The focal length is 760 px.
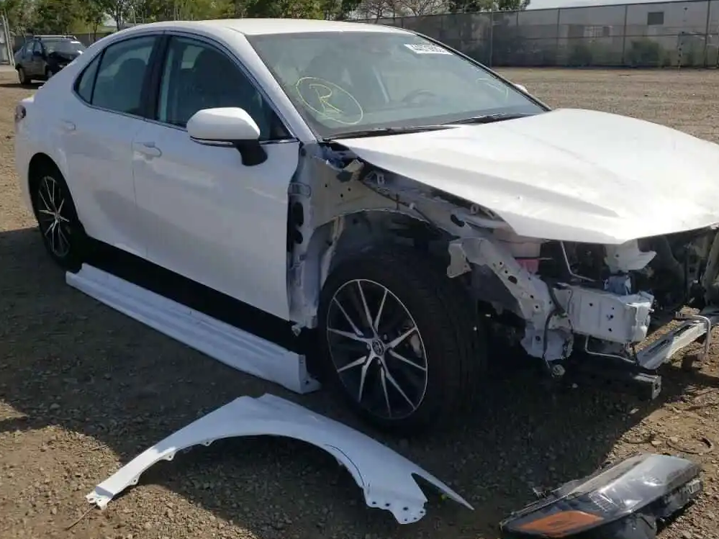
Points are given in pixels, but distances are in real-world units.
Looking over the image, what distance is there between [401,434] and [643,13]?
30672mm

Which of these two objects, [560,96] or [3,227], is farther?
[560,96]

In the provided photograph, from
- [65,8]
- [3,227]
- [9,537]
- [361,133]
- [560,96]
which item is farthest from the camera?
[65,8]

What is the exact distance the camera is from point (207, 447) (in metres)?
3.40

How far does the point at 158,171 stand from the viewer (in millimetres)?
4171

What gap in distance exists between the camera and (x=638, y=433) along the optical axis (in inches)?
134

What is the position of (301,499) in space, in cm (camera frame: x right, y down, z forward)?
(-23, 91, 304)

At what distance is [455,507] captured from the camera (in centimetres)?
296

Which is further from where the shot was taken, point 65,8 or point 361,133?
point 65,8

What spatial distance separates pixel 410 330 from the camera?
315 centimetres

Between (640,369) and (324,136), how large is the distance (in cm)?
168

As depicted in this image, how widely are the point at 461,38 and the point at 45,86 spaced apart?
3234cm

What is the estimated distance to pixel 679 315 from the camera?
11.0ft

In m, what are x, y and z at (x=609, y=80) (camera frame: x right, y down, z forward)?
(7.53, -5.68, 22.49)

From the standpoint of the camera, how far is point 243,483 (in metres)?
3.14

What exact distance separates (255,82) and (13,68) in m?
38.2

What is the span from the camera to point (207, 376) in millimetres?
4062

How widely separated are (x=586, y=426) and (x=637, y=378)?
66cm

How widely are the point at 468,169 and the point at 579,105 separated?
516 inches

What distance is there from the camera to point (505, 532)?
8.88ft

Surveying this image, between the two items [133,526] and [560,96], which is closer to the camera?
[133,526]

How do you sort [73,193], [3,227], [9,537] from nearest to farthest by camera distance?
1. [9,537]
2. [73,193]
3. [3,227]

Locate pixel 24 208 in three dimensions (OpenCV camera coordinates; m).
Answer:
(-3.40, -0.62, 7.84)
